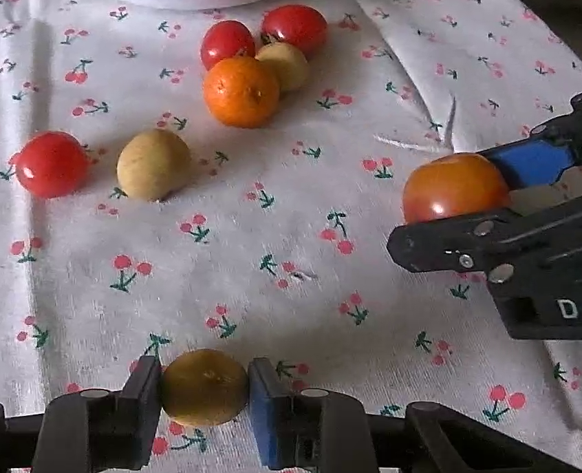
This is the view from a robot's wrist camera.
Q1. please estimate depth for the orange @ (241, 91)
Use cm. Answer in JSON.
A1. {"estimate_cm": 20.8}

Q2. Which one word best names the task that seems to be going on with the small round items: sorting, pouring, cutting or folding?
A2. Sorting

Q3. From where this photo was taken, how far away is the tomato @ (455, 187) in cm? Answer in JSON.
A3. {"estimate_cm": 17.7}

Q4. Estimate depth: the small brown fruit @ (203, 385). Use cm. Answer in JSON.
A4. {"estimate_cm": 13.2}

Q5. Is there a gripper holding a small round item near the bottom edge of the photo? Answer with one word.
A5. Yes

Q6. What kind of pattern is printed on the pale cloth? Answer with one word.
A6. Floral

